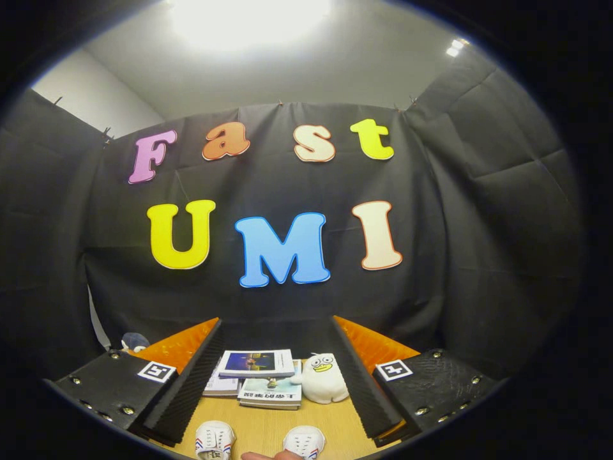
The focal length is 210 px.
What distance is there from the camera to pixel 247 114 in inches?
37.37

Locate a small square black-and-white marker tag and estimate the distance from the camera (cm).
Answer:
(156, 372), 5.2 cm

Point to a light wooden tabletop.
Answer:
(265,428)

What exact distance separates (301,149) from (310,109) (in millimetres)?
357

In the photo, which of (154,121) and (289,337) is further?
(154,121)

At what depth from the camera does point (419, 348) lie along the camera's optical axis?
2.343ft

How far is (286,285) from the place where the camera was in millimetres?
784

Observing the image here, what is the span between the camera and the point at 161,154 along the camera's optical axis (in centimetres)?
85.4

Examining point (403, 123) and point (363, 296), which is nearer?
point (363, 296)

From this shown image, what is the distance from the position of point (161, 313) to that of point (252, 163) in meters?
0.882

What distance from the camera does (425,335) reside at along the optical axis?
0.728 meters

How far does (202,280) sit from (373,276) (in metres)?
0.693

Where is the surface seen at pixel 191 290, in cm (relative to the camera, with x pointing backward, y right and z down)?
(-74.0, -46.9, 28.7)

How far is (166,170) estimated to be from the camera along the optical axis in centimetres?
83.9

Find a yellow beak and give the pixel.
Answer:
(324,367)

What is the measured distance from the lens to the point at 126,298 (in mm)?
677

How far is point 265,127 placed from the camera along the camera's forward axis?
92.8cm

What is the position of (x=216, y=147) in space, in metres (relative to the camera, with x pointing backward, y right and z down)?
(-0.883, -0.422, -0.468)

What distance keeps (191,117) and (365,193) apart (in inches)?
42.40

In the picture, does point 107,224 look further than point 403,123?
No
